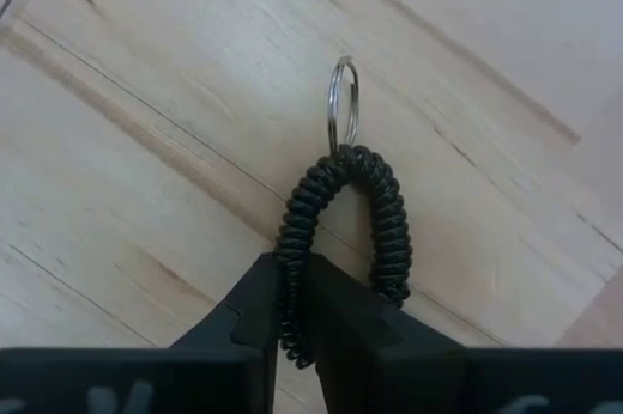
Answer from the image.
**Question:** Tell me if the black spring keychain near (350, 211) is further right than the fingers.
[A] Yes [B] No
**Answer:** A

